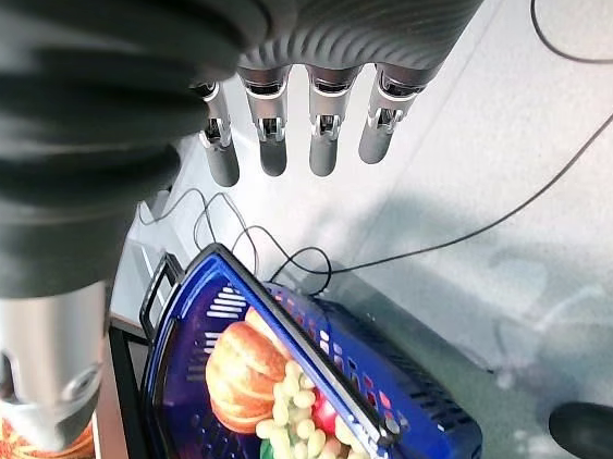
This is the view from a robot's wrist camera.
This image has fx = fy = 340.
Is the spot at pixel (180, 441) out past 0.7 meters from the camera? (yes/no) No
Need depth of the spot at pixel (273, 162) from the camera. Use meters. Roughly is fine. 0.18 meters
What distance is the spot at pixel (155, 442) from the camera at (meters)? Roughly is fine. 0.50 meters
